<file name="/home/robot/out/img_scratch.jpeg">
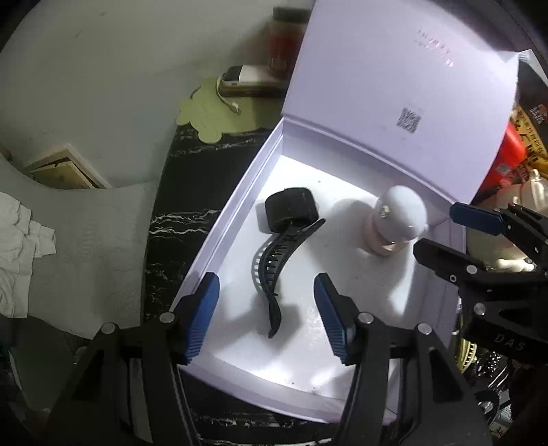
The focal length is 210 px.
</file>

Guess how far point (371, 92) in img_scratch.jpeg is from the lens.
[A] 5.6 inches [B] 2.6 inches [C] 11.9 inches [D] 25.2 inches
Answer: [A] 5.6 inches
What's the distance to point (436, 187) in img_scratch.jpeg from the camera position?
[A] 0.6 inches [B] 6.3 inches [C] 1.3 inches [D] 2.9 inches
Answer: [B] 6.3 inches
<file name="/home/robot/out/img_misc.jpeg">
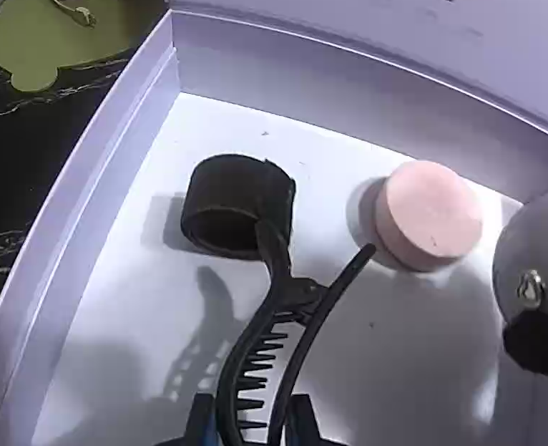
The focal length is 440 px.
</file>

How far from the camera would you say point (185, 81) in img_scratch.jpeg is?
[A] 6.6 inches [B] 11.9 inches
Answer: [B] 11.9 inches
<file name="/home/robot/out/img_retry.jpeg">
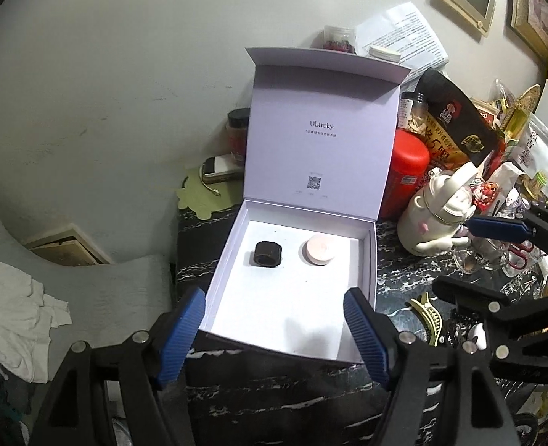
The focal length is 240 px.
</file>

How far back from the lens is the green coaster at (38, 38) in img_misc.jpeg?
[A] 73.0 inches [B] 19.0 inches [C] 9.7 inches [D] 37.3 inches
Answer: [C] 9.7 inches
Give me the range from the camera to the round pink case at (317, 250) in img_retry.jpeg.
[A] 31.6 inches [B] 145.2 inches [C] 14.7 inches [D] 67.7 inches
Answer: [C] 14.7 inches
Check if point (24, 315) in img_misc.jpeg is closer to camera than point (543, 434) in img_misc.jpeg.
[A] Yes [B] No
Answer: [A] Yes
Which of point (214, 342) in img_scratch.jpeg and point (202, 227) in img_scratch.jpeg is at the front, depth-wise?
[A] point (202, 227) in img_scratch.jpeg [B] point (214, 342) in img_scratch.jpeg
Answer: [B] point (214, 342) in img_scratch.jpeg
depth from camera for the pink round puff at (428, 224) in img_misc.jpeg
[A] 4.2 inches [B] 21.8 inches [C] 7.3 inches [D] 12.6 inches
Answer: [C] 7.3 inches
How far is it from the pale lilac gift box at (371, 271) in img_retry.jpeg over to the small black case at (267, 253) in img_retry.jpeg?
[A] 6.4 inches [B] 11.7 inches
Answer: [A] 6.4 inches
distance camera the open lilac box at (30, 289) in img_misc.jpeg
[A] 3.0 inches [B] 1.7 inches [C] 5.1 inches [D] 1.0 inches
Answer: [C] 5.1 inches
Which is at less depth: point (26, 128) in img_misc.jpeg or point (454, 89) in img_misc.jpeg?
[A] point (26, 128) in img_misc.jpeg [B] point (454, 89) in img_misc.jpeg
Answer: [B] point (454, 89) in img_misc.jpeg
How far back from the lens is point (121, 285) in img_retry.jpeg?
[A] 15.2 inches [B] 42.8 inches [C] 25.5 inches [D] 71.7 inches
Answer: [C] 25.5 inches
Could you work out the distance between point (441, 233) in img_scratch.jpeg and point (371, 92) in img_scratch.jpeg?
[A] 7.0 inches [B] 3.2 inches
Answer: [A] 7.0 inches
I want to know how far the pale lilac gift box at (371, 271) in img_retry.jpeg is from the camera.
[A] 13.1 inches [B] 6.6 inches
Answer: [A] 13.1 inches
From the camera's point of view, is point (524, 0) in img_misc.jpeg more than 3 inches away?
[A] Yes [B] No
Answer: [A] Yes
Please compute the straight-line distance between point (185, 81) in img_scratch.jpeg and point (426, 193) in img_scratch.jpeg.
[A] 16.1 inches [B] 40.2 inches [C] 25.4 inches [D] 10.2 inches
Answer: [A] 16.1 inches
